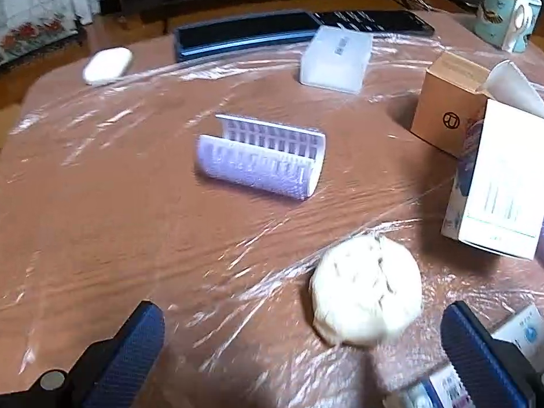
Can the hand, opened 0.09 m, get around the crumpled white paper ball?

Yes

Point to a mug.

[506, 14]

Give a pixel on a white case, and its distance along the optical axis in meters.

[108, 65], 0.30 m

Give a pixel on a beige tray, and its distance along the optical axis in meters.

I can't tell, because I don't see any beige tray.

